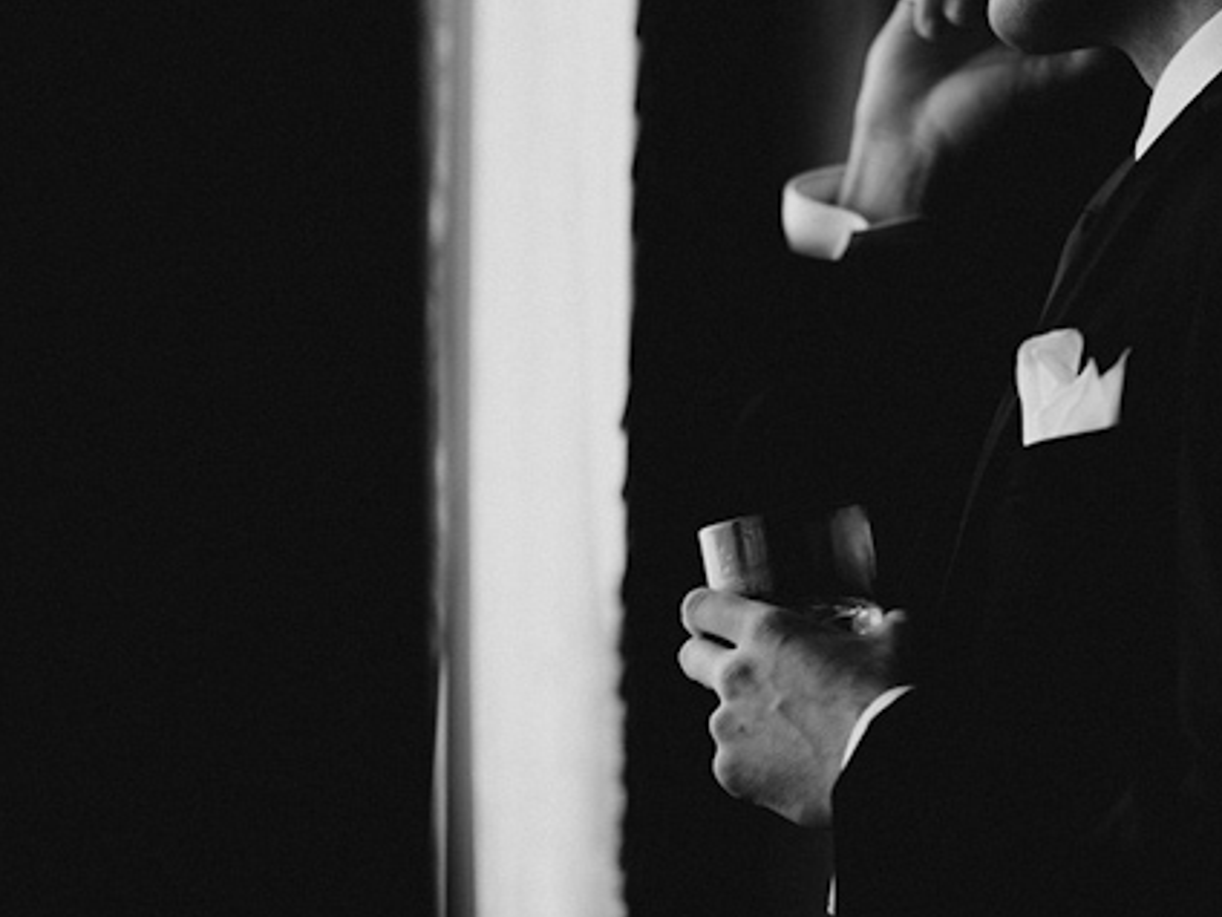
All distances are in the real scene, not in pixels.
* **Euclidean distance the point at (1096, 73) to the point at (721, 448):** 0.3 meters
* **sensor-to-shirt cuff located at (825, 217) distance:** 1.3 meters
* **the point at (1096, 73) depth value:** 1.3 meters
